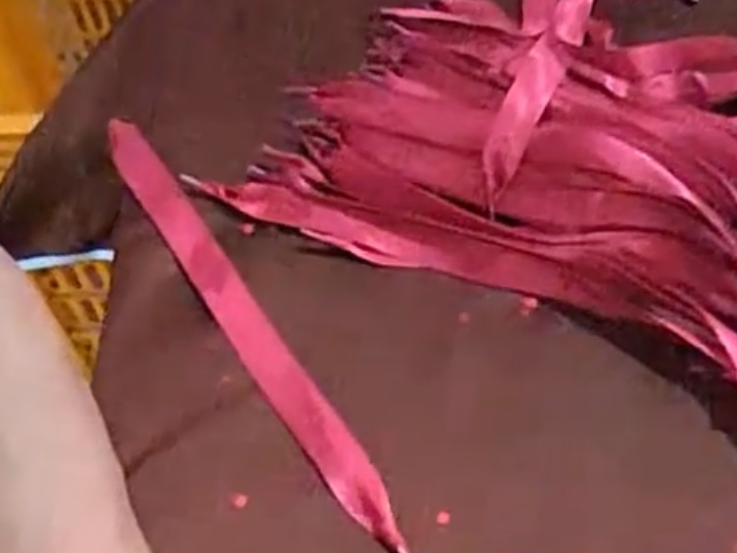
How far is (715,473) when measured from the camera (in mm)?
365

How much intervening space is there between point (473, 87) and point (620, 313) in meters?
0.131

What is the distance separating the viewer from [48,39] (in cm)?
124.5

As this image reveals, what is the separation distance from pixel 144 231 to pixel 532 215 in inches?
7.29

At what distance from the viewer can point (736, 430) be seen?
37.1 centimetres

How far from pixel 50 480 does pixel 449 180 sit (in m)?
0.229

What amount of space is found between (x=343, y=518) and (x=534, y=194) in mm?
168

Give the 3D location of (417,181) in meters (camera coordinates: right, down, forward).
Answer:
(0.023, -0.045, 0.445)

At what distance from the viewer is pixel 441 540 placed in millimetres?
370

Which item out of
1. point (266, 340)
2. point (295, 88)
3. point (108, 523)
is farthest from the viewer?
point (295, 88)

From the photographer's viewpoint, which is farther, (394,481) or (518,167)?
(518,167)

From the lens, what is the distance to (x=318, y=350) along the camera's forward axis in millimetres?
424

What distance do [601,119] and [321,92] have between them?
14.1cm

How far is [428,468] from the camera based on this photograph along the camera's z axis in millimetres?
392

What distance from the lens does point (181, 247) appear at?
44.4 centimetres

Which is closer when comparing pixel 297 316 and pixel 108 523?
pixel 108 523

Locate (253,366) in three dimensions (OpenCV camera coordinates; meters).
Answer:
(-0.049, 0.039, 0.403)

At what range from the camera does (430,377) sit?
1.348 ft

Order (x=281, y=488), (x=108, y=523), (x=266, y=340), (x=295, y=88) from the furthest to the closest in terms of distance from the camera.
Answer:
1. (x=295, y=88)
2. (x=266, y=340)
3. (x=281, y=488)
4. (x=108, y=523)

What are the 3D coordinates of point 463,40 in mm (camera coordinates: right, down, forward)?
(49, -120, 481)

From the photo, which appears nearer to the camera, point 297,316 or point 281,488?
point 281,488

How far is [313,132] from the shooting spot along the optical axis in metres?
0.466

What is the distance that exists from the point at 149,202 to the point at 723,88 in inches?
11.43
